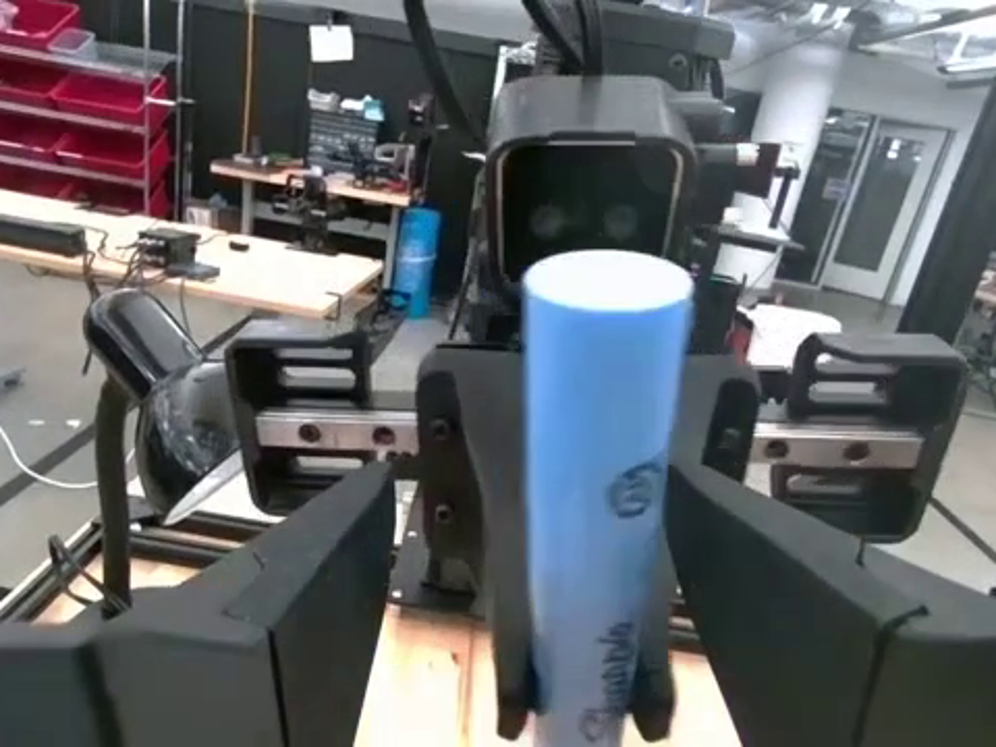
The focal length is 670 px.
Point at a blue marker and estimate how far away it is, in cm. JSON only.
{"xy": [604, 297], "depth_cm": 7.3}
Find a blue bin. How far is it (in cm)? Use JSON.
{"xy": [420, 227], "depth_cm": 438.1}
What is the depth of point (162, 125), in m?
4.387
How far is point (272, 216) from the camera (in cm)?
429.3
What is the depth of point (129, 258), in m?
1.888
